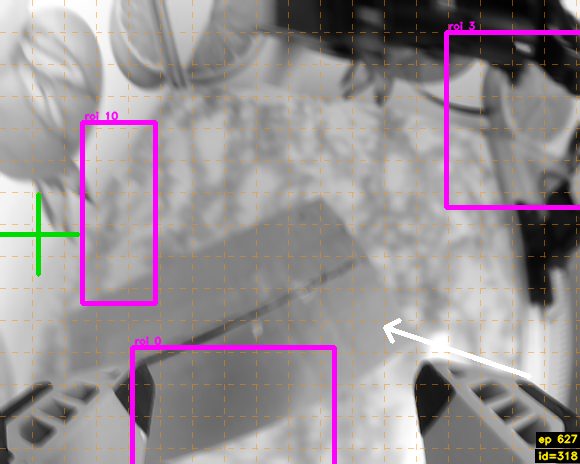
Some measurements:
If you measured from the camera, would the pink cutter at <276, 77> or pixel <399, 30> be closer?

Pixel <399, 30>

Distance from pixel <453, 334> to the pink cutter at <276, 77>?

35.5 cm

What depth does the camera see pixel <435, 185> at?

45.0 cm

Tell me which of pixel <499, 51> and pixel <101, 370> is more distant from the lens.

Pixel <499, 51>

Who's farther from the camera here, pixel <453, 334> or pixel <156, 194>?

Pixel <156, 194>

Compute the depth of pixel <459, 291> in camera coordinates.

36.0 cm

